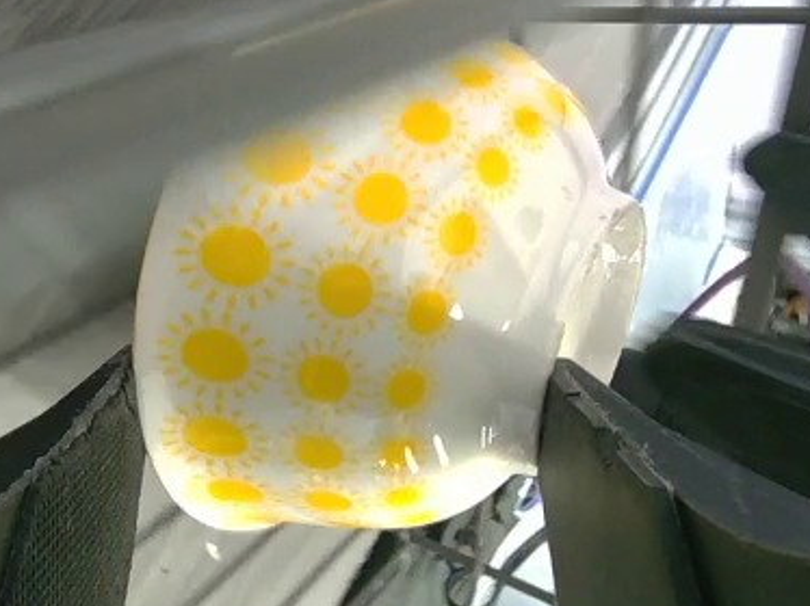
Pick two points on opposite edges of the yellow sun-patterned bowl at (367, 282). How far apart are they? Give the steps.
Actual size: about 6.8 cm
Edges: (305, 118), (467, 505)
Size in pixels = sqrt((467 - 305)^2 + (505 - 118)^2) = 420 px
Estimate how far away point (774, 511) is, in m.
0.077
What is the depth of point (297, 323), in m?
0.122
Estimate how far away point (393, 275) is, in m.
0.122
